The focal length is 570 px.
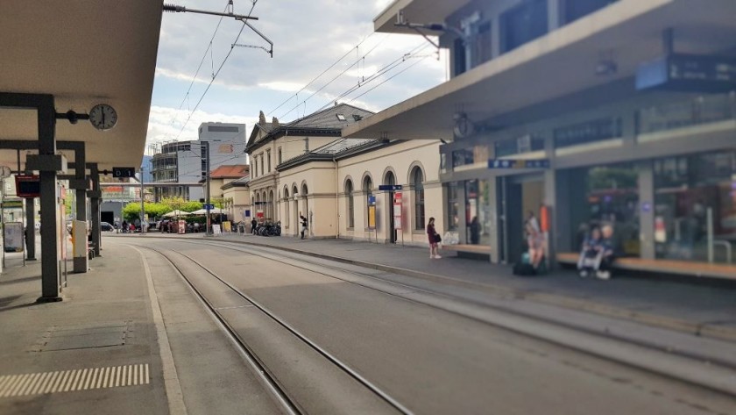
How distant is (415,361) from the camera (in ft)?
23.6

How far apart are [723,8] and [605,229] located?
212 inches

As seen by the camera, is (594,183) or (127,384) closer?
(127,384)

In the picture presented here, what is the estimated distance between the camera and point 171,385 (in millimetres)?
6262

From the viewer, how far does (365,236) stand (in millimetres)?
33438

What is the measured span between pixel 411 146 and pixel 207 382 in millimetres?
21144

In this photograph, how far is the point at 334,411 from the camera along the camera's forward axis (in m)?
5.53

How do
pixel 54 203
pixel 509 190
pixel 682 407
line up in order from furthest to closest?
pixel 509 190 → pixel 54 203 → pixel 682 407

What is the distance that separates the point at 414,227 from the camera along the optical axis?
27.0 meters

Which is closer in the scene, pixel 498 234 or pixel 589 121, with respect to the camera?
pixel 589 121

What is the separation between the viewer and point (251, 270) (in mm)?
19703

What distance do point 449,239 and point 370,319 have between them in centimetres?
1072

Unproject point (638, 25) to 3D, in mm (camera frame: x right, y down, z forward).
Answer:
(4157, -2803, 8797)

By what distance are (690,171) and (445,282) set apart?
606cm

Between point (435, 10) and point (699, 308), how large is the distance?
491 inches

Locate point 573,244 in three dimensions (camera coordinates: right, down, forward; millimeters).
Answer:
(4729, 847, 13164)

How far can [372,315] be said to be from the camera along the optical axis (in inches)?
409

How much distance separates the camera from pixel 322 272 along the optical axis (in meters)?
18.3

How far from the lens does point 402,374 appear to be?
6.62m

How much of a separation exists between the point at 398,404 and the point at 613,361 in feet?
10.0

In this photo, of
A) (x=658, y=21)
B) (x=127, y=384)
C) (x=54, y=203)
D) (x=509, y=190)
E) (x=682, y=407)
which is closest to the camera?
(x=682, y=407)

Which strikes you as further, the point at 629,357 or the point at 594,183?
the point at 594,183

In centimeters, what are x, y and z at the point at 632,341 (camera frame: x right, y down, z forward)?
(365, 185, 790)
